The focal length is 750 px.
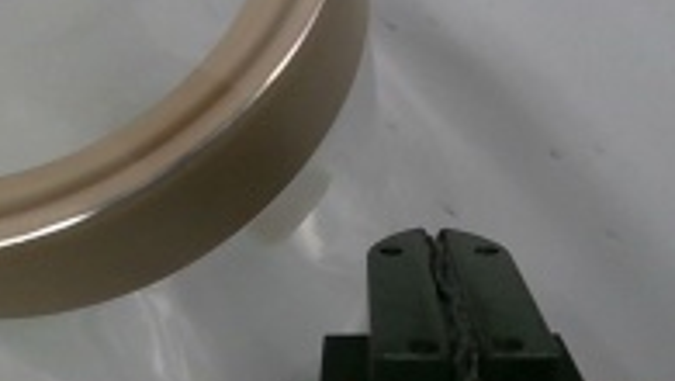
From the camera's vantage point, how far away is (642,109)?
170mm

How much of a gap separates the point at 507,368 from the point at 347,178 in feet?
0.34

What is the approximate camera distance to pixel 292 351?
0.16 meters

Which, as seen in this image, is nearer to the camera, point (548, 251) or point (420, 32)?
point (548, 251)

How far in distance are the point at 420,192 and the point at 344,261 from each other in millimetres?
23

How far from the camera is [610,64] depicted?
177 mm

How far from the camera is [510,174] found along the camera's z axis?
0.550 feet

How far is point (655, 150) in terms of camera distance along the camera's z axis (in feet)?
0.54

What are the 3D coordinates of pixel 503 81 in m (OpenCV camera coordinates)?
(0.040, -0.026, 0.179)

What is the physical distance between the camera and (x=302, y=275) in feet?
0.54

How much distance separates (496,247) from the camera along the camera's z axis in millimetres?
103

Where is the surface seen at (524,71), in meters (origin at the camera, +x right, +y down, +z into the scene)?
(0.045, -0.028, 0.179)

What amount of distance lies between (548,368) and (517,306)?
12mm

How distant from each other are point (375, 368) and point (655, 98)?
0.404ft

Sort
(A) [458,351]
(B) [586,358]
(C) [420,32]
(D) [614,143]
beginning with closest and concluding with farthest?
(A) [458,351] → (B) [586,358] → (D) [614,143] → (C) [420,32]

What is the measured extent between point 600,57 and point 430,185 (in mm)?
52

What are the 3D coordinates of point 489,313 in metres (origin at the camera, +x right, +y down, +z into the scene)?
(0.017, 0.014, 0.083)

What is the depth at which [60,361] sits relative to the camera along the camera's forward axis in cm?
16.2

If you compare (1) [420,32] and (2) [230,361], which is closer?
(2) [230,361]

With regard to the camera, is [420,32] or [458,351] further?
[420,32]

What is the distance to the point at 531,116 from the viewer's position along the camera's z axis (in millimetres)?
173

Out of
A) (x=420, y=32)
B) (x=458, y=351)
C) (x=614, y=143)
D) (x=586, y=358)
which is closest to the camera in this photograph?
(x=458, y=351)

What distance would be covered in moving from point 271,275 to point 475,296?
8.4 cm
